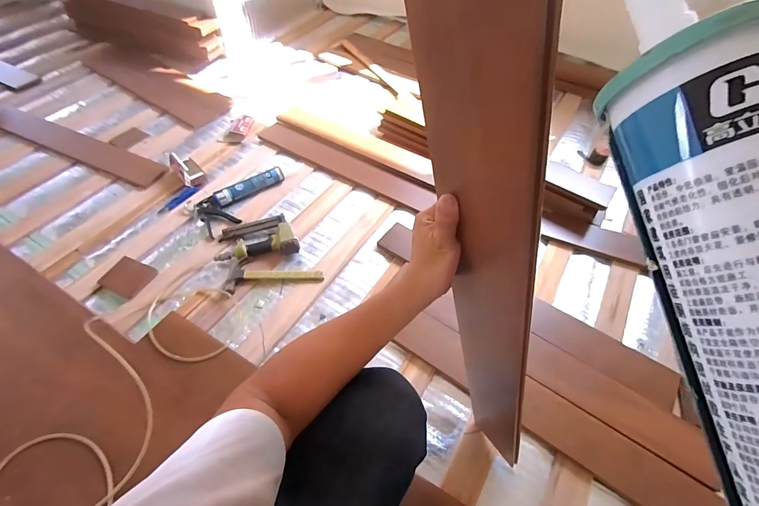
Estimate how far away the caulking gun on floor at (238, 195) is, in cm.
129.0
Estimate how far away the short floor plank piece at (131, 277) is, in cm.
108.3
